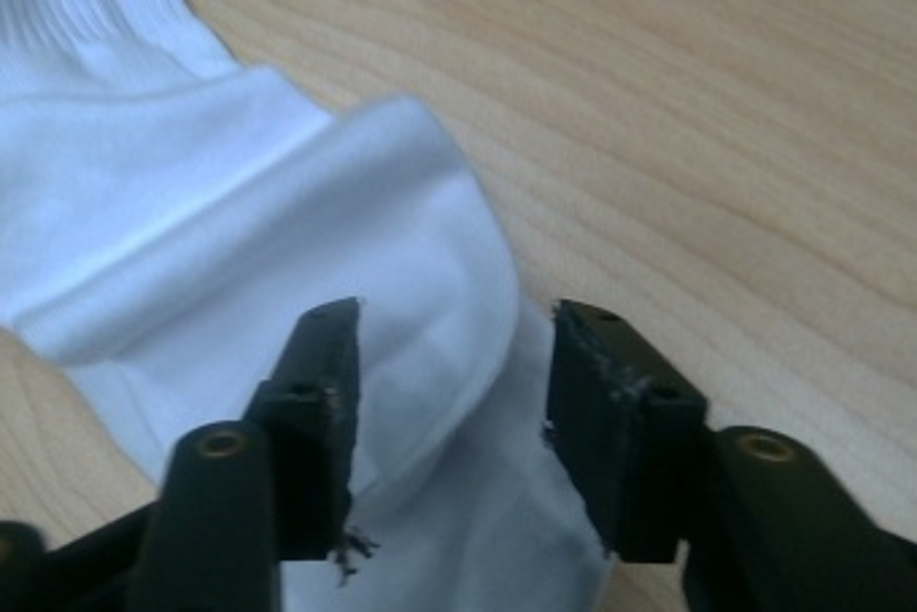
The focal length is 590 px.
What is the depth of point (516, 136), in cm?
14.1
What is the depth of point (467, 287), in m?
0.113
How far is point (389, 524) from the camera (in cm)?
10.0
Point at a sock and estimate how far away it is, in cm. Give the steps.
Pixel: (103, 187)
Edge pixels: (133, 454), (421, 105)
Size in the image = √((421 - 133)² + (454 - 105)²) = 452 px
Actual size ≈ 9.4 cm
Depth = focal length × actual size / size in the image = 590 × 9.4 / 452 = 12.3 cm
